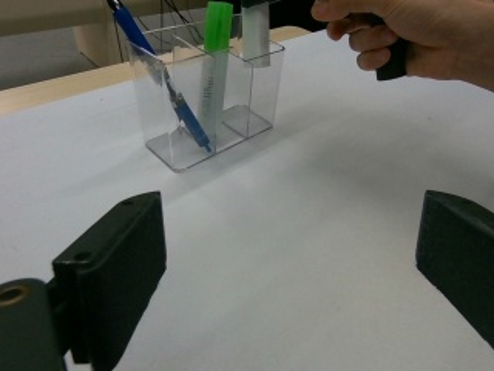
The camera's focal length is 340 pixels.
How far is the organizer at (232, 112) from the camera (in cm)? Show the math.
Actual size ≈ 13.3 cm
Edge pixels: (137, 106), (280, 79)
Size in the image = sqrt((280 - 137)^2 + (106 - 79)^2) = 146 px
Distance = focal length * actual size / size in the image = 340 * 13.3 / 146 = 31.0 cm
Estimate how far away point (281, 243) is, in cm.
25.1
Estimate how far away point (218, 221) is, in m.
0.261
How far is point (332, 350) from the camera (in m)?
0.197
